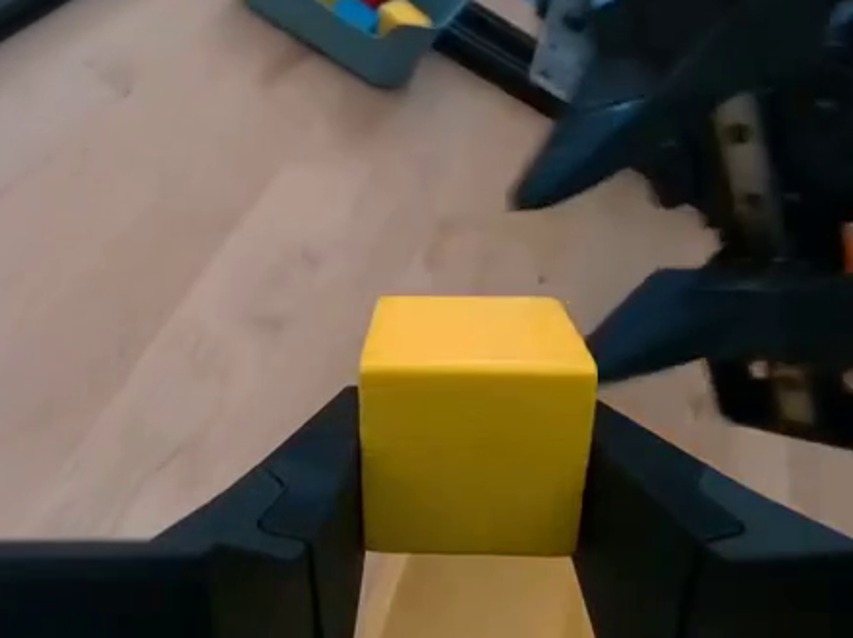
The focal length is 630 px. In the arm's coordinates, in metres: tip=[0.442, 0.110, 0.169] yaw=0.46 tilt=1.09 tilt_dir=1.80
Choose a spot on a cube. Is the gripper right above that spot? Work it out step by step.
Cube: pixel (474, 420)
Spot straight below the gripper: (459, 427)
Error right in the image ~ -0.012 m (measured parallel to the ground, though from here the point appears right of the landing spot)
Error up in the image ~ -0.014 m
Image right, in the arm's axes = (cos(yaw), sin(yaw)) = (cos(0.46), sin(0.46)) = (0.896, 0.444)
Image up, in the arm's axes = (-sin(yaw), cos(yaw)) = (-0.444, 0.896)
Move = error right * image right + error up * image up = -0.012 * (0.896, 0.444) + (-0.014) * (-0.444, 0.896) = (-0.005, -0.018) m
New position = tip + move = (0.442, 0.110) + (-0.005, -0.018) = (0.437, 0.092) m
Distance to move = sqrt((-0.005)**2 + (-0.018)**2) = 0.019 m
Lined up (within 0.02 m)? 0.019 < 0.02, so yes
